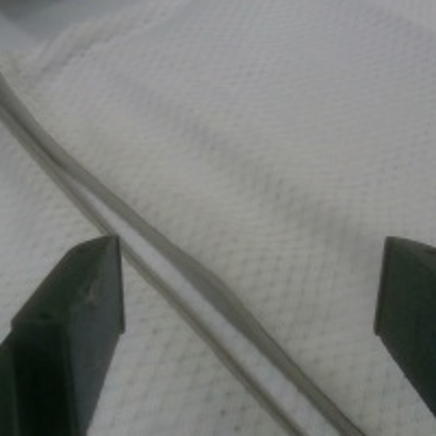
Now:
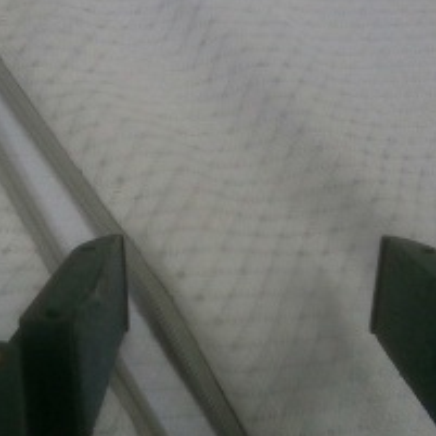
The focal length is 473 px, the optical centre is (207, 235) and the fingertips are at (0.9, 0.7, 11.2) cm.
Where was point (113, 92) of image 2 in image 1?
[165, 183]
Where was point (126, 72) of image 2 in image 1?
[170, 172]
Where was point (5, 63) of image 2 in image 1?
[99, 181]
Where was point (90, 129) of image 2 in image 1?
[157, 203]
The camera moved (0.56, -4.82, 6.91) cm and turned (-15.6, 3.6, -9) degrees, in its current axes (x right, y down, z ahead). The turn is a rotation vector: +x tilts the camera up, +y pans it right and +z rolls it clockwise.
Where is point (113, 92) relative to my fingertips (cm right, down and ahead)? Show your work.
Same point in image 1: (165, 183)
Lens distortion: small
Without the rotation = (165, 183) rotated by (15.6, -3.6, 9) degrees = (151, 36)
Parallax in y = 36 - 92 = -56 px
Pixels from centre = 36 - 235 = -199 px
Depth = (focal length * move down - pixels from centre * move ahead) / parallax = (473 * (-4.82) - (-199) * 6.91) / (-56) = (-2279.86 - (-1375.09)) / (-56) = -904.77 / (-56) = 16.2 cm
Right of the camera = (x - centre x) * depth / focal length = (113 - 207) * 16.2 / 473 = -3.2 cm
Down from the camera = (y - centre y) * depth / focal length = (92 - 235) * 16.2 / 473 = -4.9 cm
From the fingertips = (right, down, depth) - fingertips = (-3.2, -4.9, 16.2) - (0.9, 0.7, 11.2) = (-4.1, -5.6, 5.0) cm
Is that point where the fingertips would close? no
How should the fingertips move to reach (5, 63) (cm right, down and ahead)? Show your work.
Same point in image 1: (99, 181)
Lens distortion: small
Without the rotation = (99, 181) rotated by (15.6, -3.6, 9) degrees = (79, 20)
Parallax in x = 79 - 5 = 74 px
Pixels from centre = 79 - 207 = -128 px
Depth = (focal length * move right - pixels from centre * move ahead) / parallax = (473 * 0.56 - (-128) * 6.91) / 74 = (264.88 - (-884.48)) / 74 = 1149.36 / 74 = 15.5 cm
Right of the camera = (x - centre x) * depth / focal length = (5 - 207) * 15.5 / 473 = -6.6 cm
Down from the camera = (y - centre y) * depth / focal length = (63 - 235) * 15.5 / 473 = -5.6 cm
From the fingertips = (right, down, depth) - fingertips = (-6.6, -5.6, 15.5) - (0.9, 0.7, 11.2) = (-7.5, -6.3, 4.3) cm
Is that point where the fingertips would close? no
